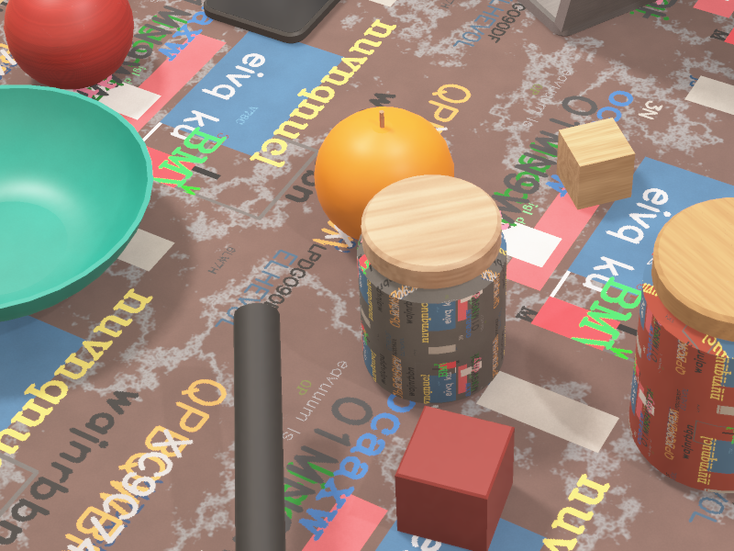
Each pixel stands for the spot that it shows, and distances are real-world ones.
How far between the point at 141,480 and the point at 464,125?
30.4 cm

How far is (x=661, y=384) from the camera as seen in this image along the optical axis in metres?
0.785

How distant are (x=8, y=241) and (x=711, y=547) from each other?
41.3cm

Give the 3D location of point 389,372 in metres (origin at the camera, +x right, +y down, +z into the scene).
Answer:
(0.011, 0.047, 0.854)

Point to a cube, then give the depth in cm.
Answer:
[454,478], 77.9 cm

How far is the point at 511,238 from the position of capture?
94.7cm

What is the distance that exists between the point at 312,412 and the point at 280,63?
279 millimetres

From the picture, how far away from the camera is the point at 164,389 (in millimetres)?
881

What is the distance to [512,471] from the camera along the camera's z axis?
0.820 metres

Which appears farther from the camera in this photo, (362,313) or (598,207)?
(598,207)

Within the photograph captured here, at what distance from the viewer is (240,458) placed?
0.773 meters

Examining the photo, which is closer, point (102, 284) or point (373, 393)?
point (373, 393)

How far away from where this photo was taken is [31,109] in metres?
0.987

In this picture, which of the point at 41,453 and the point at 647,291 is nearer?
the point at 647,291

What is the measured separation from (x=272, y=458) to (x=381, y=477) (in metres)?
0.082

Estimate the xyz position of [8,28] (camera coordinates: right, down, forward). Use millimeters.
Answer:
(-210, -144, 1019)

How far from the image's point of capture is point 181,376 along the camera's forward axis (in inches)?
34.89

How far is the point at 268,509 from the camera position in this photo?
2.483 feet
